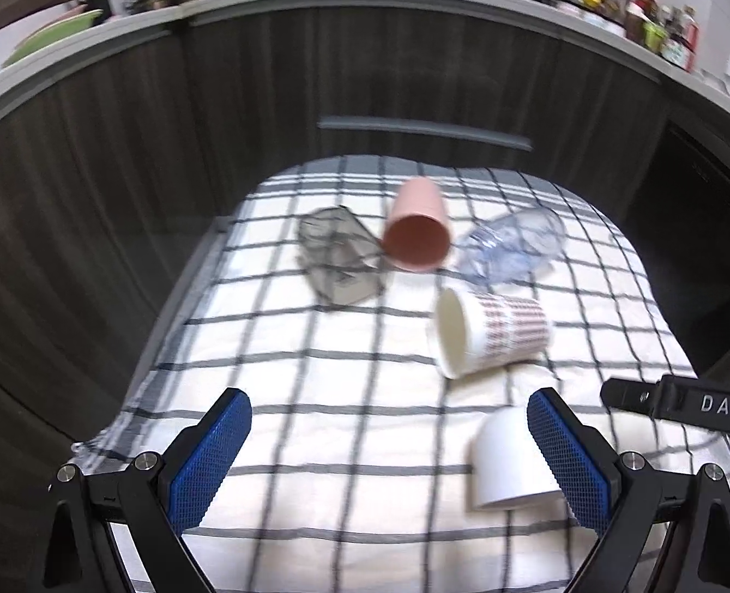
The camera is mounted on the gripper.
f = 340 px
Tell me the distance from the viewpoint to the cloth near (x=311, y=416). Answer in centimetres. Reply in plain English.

From the lens, the cloth near (x=311, y=416) is about 25.0 centimetres away.

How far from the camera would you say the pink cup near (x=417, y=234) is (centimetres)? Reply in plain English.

The z-distance from the camera to the pink cup near (x=417, y=234) is 33.2 centimetres.

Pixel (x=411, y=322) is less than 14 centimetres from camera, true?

No.

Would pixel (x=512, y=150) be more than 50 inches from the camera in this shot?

No.

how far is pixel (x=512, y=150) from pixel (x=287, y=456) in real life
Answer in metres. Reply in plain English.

The 3D distance between pixel (x=287, y=456) and pixel (x=512, y=150) comes to 0.918 metres.

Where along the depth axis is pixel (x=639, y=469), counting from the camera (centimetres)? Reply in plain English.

The z-distance from the camera to pixel (x=639, y=469) is 5.3 centimetres.

